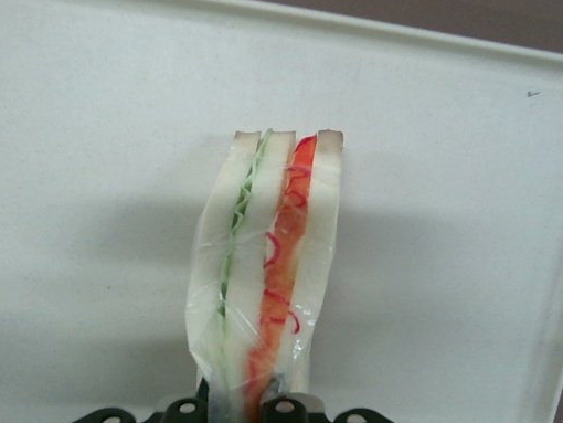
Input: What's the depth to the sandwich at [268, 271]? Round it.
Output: 13 cm
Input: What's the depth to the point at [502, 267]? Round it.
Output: 23 cm
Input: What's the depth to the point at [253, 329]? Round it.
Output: 12 cm
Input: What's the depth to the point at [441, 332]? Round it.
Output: 24 cm
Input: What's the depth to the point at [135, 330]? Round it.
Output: 21 cm
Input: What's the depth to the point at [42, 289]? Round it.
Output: 20 cm
